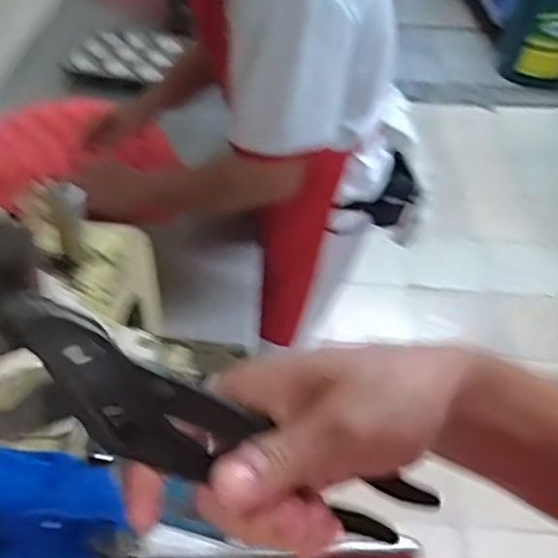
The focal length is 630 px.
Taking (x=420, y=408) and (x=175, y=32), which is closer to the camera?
(x=420, y=408)

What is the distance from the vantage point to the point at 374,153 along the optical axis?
1060mm

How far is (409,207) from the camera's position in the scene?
1.201 m

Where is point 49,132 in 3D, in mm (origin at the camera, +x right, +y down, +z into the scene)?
(-469, -299, 1258)

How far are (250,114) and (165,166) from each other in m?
0.216

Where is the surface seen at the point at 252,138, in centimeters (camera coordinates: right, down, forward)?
(-4.9, -24.4, 110.3)

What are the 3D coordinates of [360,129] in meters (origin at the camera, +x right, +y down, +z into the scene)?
(0.123, -0.230, 0.998)

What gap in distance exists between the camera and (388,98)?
3.392 ft

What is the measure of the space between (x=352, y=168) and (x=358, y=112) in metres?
0.103

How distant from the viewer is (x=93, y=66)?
1.466 metres

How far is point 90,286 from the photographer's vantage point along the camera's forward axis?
1.660 feet

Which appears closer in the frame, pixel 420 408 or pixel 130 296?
pixel 420 408

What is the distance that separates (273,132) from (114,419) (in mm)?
899

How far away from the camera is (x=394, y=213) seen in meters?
1.170

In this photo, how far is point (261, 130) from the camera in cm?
106.7

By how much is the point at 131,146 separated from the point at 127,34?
608 millimetres

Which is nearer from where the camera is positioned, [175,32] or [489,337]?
[175,32]

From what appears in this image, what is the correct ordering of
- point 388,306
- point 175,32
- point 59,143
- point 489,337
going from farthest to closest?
point 388,306 > point 489,337 > point 175,32 > point 59,143

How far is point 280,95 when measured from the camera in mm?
964

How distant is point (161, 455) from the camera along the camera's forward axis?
0.225 meters

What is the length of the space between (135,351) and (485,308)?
1777 millimetres

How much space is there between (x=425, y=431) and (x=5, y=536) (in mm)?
216

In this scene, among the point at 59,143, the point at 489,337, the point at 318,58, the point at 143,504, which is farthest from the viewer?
the point at 489,337
